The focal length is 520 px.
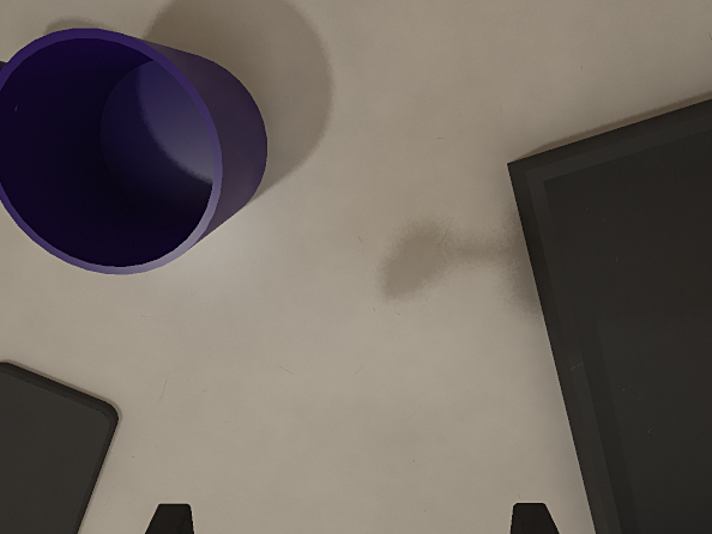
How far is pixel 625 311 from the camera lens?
268 mm

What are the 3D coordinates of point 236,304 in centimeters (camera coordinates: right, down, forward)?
(-6.3, 2.0, 27.8)

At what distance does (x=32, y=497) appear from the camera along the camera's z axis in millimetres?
310

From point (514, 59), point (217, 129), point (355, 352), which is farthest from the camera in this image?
point (355, 352)

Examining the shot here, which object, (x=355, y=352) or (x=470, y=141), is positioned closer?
(x=470, y=141)

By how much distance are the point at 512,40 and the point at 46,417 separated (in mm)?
312

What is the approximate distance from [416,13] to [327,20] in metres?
0.04

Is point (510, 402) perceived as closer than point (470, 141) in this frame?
No

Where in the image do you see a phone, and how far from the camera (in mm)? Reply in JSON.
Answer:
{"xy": [32, 463], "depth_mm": 303}

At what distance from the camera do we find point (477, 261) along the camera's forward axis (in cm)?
26.6

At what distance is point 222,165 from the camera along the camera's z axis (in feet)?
0.58

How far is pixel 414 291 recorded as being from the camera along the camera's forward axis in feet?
0.89

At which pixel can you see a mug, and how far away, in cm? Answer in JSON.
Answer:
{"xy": [116, 146], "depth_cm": 25.2}

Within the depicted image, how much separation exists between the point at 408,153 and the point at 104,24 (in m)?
0.15

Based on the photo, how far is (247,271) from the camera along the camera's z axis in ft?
0.89

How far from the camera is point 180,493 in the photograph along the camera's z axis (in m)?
0.32

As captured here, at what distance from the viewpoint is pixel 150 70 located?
0.790ft

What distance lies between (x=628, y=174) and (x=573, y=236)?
3.7 centimetres

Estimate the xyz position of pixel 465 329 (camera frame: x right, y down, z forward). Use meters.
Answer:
(0.058, 0.033, 0.277)
